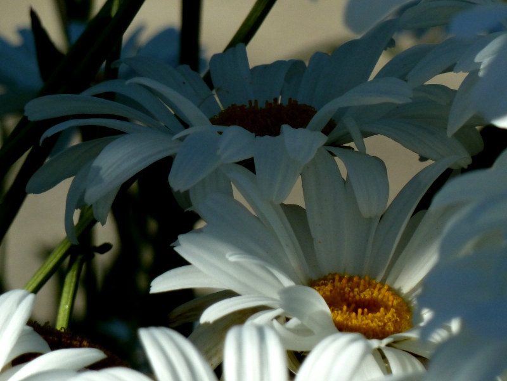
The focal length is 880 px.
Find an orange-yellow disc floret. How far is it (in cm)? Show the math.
Pixel: (364, 305)
Opposite edges: (311, 284), (411, 326)
Size in the image = √((411 - 311)² + (326 - 284)²) = 108 px
Physical size ≈ 2.0 cm
Depth = focal length · physical size / size in the image = 880 · 2.0 / 108 = 16.3 cm
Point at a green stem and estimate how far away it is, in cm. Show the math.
Pixel: (59, 253)
Opposite edges: (29, 291), (92, 211)
Size in the image = √((92 - 29)² + (291 - 211)²) = 102 px
Physical size ≈ 2.1 cm
Depth = focal length · physical size / size in the image = 880 · 2.1 / 102 = 18.1 cm
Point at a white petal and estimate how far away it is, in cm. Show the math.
Pixel: (82, 106)
Opposite edges: (27, 104), (160, 123)
Size in the image = √((160 - 27)² + (123 - 104)²) = 134 px
Physical size ≈ 2.6 cm
Depth = focal length · physical size / size in the image = 880 · 2.6 / 134 = 17.1 cm
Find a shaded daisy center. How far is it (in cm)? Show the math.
Pixel: (268, 117)
Opposite edges: (212, 117), (335, 123)
Size in the image = √((335 - 212)² + (123 - 117)²) = 123 px
Physical size ≈ 2.8 cm
Depth = focal length · physical size / size in the image = 880 · 2.8 / 123 = 20.0 cm
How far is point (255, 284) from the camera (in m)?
0.148
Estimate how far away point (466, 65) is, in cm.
14.6
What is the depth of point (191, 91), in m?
0.208
